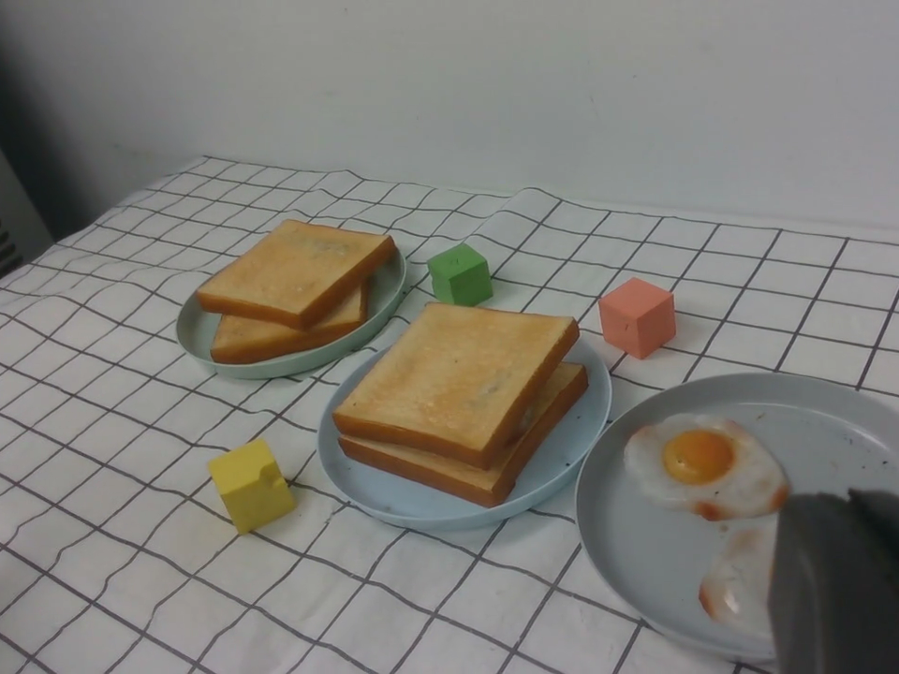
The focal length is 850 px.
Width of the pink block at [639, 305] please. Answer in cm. 5.6 cm
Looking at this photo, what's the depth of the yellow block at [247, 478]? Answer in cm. 49.8 cm
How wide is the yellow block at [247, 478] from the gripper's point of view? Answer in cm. 3.6 cm
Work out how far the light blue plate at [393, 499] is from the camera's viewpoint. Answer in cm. 50.7 cm
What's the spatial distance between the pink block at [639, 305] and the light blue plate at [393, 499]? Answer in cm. 20.1 cm
